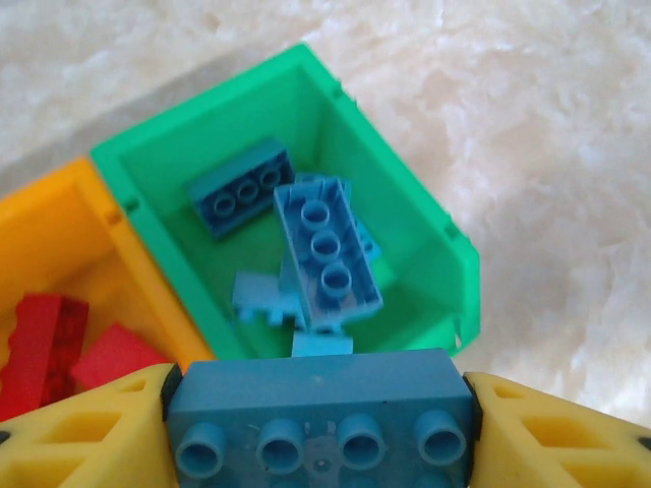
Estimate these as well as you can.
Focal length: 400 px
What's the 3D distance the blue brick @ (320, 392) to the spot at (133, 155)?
157 mm
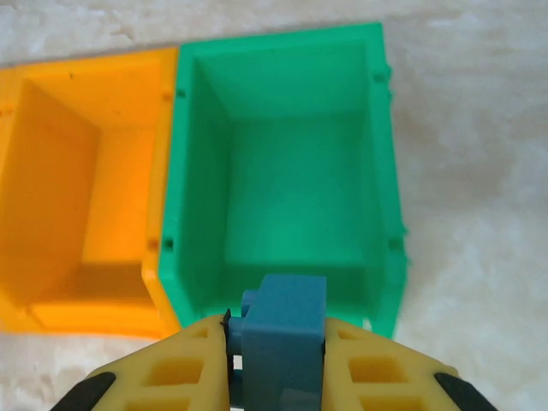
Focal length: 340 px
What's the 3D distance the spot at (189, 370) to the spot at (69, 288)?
232 mm
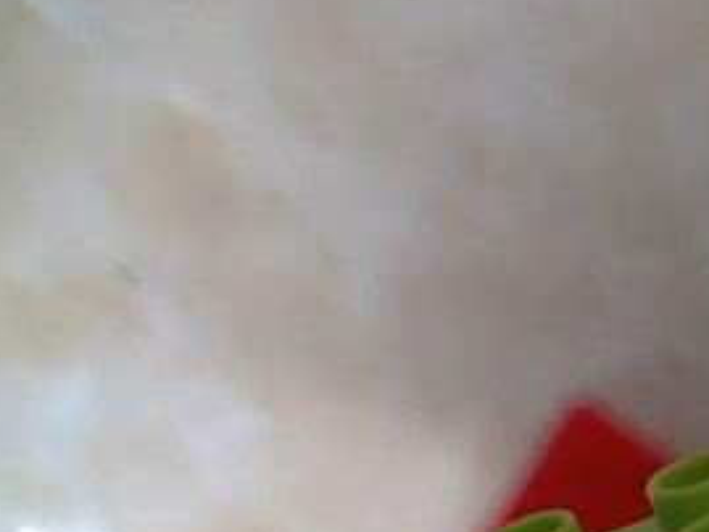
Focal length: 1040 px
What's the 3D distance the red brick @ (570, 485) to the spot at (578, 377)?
23 mm
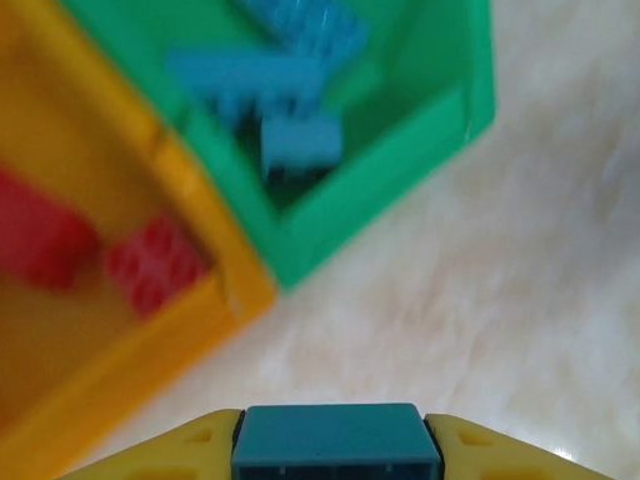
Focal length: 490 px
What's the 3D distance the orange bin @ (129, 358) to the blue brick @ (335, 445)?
118 mm
